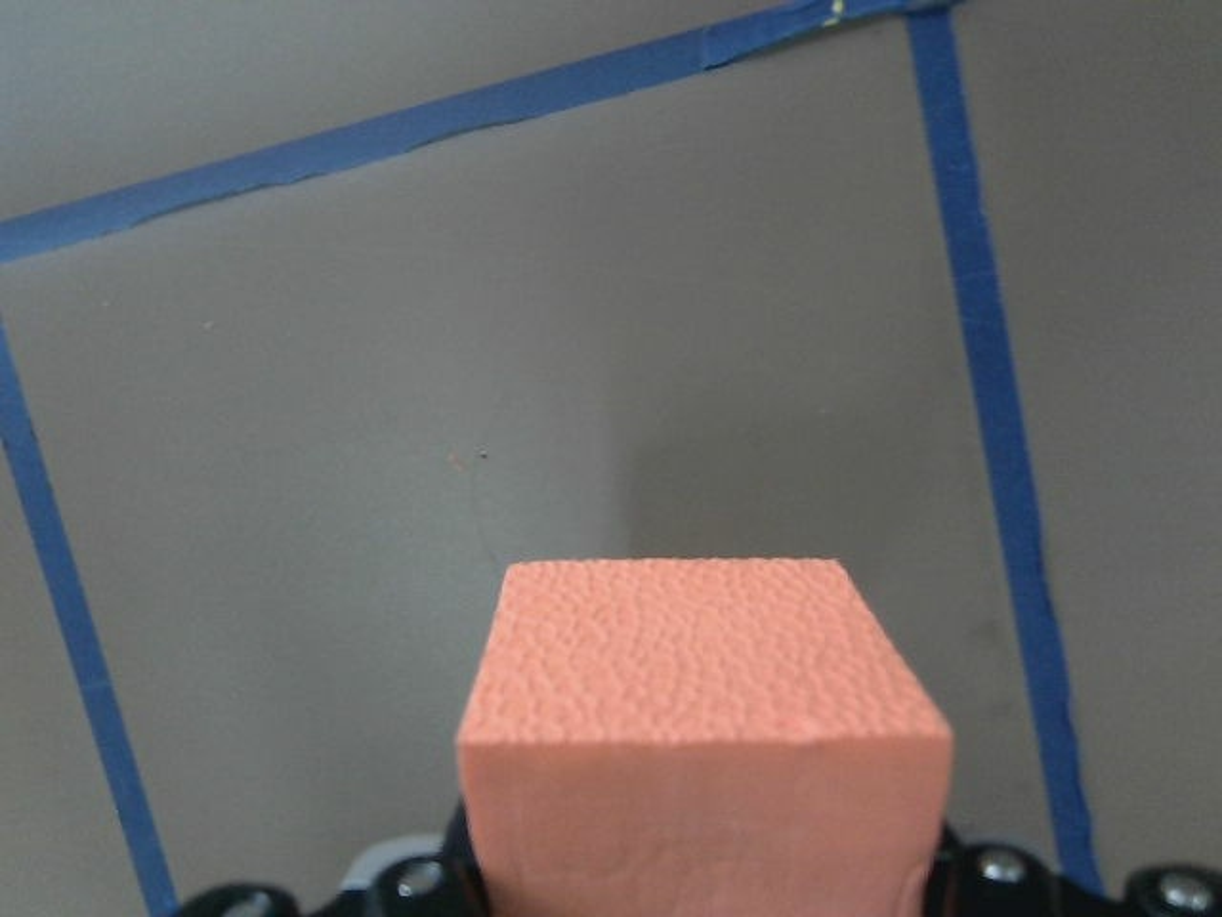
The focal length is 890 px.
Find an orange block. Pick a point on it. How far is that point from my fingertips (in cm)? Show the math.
Where the fingertips would meet: pixel (681, 780), depth ≈ 16.0 cm
Orange block: pixel (697, 736), depth ≈ 11.0 cm
Forward = object depth − fingertip depth = 11.0 − 16.0 = -5.0 cm
Right of the fingertips ≈ -0.2 cm
Down from the fingertips ≈ -2.4 cm
Distance = √(forward² + right² + down²) = √((-5.0)² + (-0.2)² + (-2.4)²) = 5.5 cm
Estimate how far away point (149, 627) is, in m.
0.235
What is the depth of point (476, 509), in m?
0.222
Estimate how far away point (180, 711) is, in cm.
23.7
